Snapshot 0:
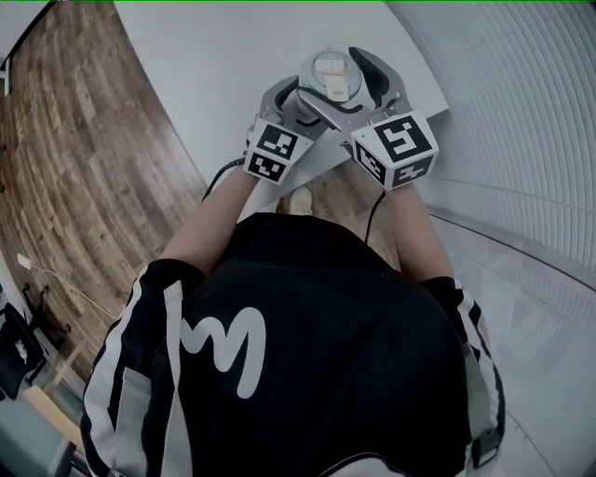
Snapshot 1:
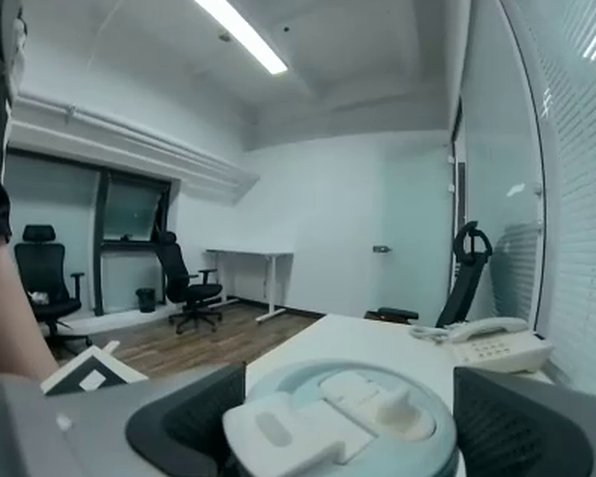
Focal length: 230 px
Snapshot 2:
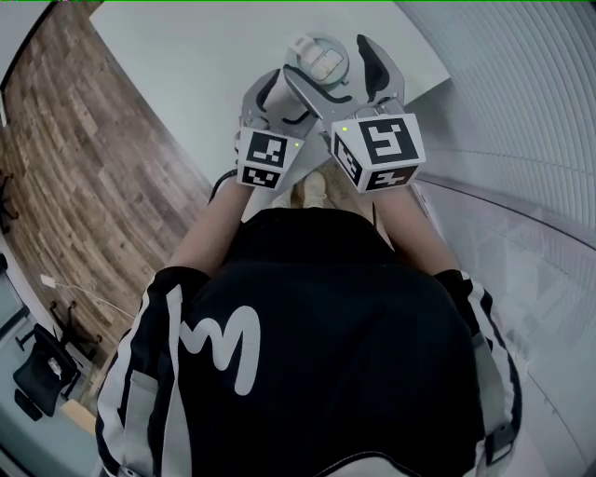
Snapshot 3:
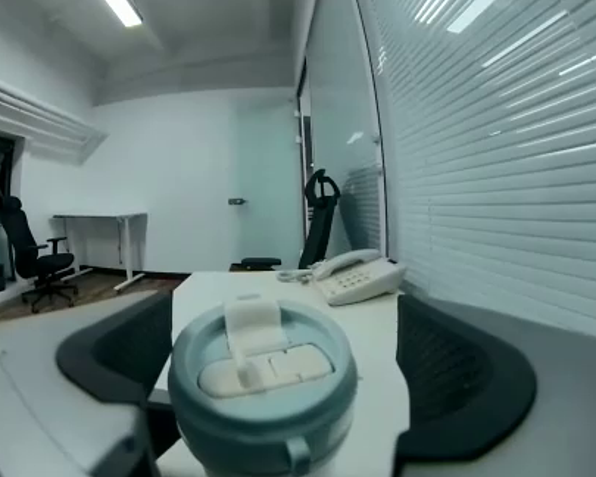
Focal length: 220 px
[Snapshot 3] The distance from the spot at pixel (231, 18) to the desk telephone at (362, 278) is 3.27 m.
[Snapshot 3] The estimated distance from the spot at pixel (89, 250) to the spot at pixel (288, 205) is 2.86 m.
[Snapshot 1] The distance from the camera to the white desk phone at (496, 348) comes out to 0.32 m.
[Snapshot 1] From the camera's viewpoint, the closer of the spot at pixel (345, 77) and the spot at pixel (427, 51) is the spot at pixel (427, 51).
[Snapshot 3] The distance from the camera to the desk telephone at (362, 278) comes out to 0.54 m.
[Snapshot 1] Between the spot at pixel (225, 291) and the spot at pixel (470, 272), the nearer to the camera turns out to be the spot at pixel (470, 272).
